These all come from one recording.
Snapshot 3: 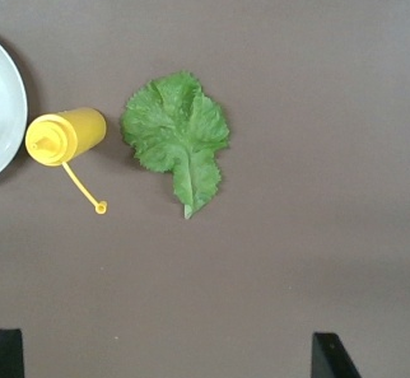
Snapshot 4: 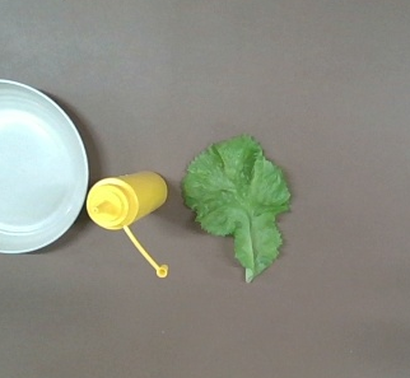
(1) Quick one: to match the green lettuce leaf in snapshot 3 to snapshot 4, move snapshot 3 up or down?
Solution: Down
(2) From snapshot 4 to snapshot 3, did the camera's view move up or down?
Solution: Down
